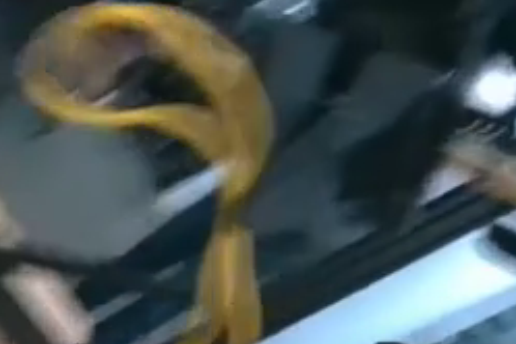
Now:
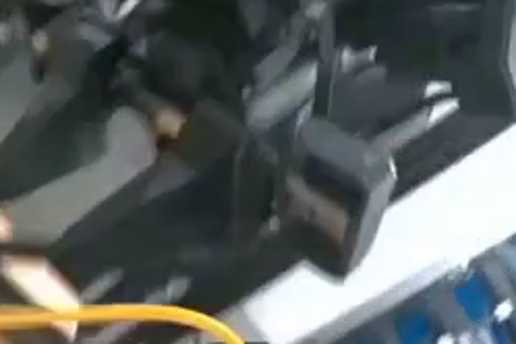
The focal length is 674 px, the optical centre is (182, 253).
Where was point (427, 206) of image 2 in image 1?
[414, 277]
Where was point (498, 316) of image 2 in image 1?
out of view
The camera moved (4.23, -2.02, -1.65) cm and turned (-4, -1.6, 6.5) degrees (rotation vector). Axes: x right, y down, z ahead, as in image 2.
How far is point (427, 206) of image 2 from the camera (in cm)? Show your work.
In image 1: (414, 277)
Lens distortion: small
Without the rotation = (414, 277) rotated by (4, 1.6, -6.5) degrees = (434, 202)
Shift in x = 434 − 427 = 7 px, too small to triangulate
Depth ≈ 437.4 cm
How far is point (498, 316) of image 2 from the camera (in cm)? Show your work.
In image 1: out of view, so can't triangulate
Depth ≈ 446.4 cm
